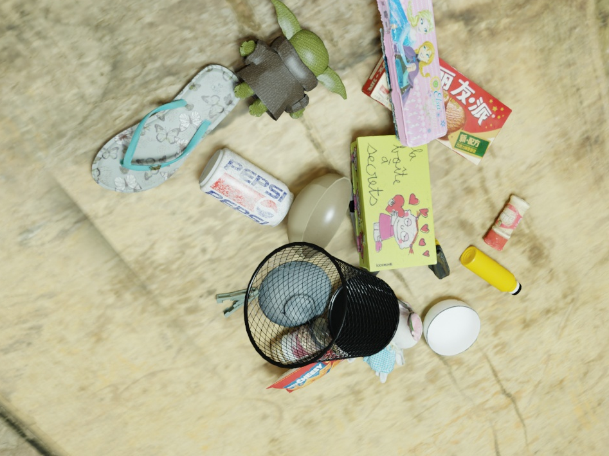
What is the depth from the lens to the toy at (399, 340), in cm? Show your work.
Edges: (414, 311), (376, 374)
Actual size across the view ≈ 14.2 cm
Size in the image = √((414 − 376)² + (374 − 311)²) = 74 px
Focal length ≈ 590 px
Depth = focal length × actual size ÷ size in the image = 590 × 14.2 ÷ 74 = 113.2 cm
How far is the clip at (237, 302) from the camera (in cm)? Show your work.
Edges: (216, 301), (258, 293)
Actual size across the view ≈ 7.5 cm
Size in the image = √((258 − 216)² + (301 − 293)²) = 43 px
Depth = focal length × actual size ÷ size in the image = 590 × 7.5 ÷ 43 = 102.9 cm
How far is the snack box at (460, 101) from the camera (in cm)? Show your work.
Edges: (379, 59), (496, 135)
Actual size across the view ≈ 23.4 cm
Size in the image = √((496 − 379)² + (135 − 59)²) = 140 px
Depth = focal length × actual size ÷ size in the image = 590 × 23.4 ÷ 140 = 98.6 cm
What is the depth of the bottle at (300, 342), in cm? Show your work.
Edges: (279, 352), (328, 329)
Actual size across the view ≈ 9.8 cm
Size in the image = √((328 − 279)² + (352 − 329)²) = 54 px
Depth = focal length × actual size ÷ size in the image = 590 × 9.8 ÷ 54 = 107.1 cm
